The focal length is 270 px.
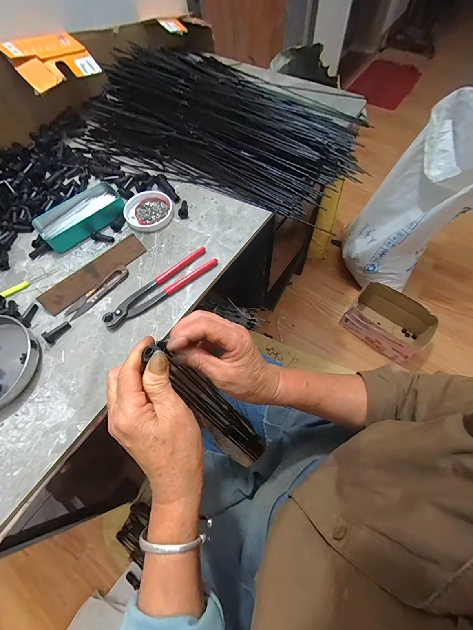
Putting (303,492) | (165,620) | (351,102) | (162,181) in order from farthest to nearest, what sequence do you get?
1. (351,102)
2. (162,181)
3. (303,492)
4. (165,620)

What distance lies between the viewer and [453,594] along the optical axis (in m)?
0.14

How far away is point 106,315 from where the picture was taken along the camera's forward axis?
1.348ft

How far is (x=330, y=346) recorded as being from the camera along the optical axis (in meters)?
1.20

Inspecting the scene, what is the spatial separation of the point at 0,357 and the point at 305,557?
0.48 metres

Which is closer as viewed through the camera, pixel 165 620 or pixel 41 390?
pixel 165 620

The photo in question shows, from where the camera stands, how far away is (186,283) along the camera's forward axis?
0.45 metres

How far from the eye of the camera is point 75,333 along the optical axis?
1.364 feet

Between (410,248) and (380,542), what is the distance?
1.13 m

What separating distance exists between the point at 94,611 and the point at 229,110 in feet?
4.67

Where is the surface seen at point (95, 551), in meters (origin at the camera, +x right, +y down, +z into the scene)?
(-0.485, 0.814, 0.925)

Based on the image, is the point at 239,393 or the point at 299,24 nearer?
the point at 239,393

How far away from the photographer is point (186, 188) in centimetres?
54.8

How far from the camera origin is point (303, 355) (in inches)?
46.62

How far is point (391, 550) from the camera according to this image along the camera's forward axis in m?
0.19

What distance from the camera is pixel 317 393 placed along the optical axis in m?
0.32

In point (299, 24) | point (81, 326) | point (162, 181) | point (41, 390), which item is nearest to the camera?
point (41, 390)

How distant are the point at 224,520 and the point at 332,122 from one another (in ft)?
2.70

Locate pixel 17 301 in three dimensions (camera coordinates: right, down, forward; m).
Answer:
(-0.363, -0.022, 0.448)

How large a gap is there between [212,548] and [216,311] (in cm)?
90.0

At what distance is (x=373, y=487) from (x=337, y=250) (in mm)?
1388

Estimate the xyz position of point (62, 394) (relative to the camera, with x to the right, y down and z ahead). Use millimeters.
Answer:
(-241, 110, 375)

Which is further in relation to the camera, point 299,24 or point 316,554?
point 299,24
